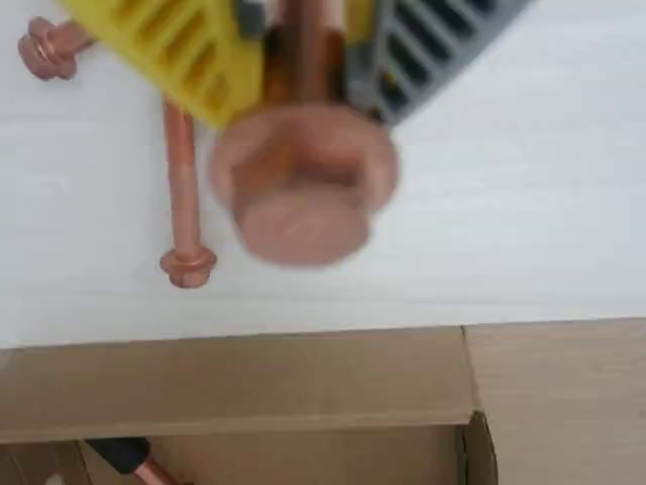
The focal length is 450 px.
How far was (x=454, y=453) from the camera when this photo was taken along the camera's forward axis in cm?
24.3

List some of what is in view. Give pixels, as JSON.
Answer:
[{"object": "copper bolt", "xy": [304, 186]}]
